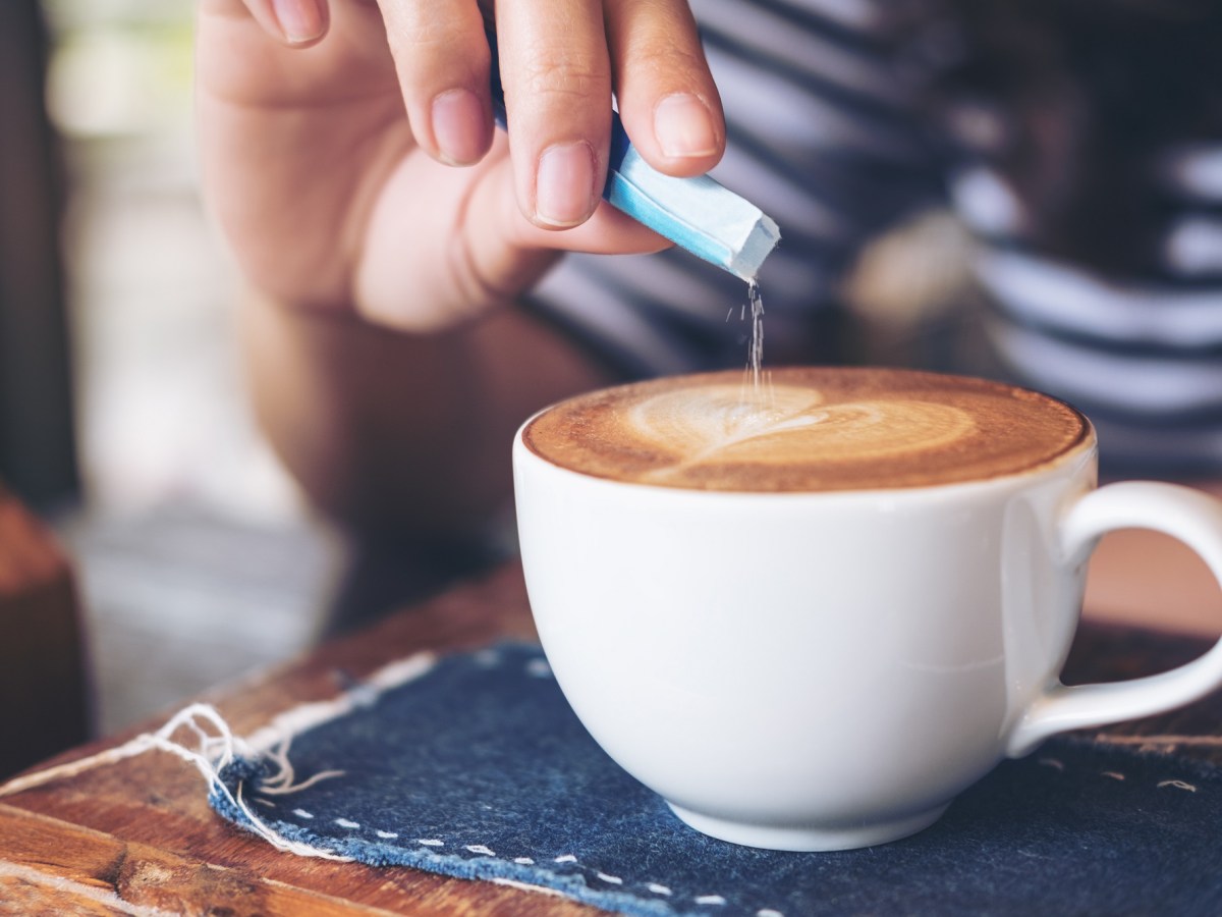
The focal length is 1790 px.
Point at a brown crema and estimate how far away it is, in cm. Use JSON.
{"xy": [806, 430], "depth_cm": 28.5}
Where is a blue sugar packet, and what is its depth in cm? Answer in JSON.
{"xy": [676, 202], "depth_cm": 29.2}
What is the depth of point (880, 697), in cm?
26.4
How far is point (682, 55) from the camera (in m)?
0.307
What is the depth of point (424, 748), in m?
0.321
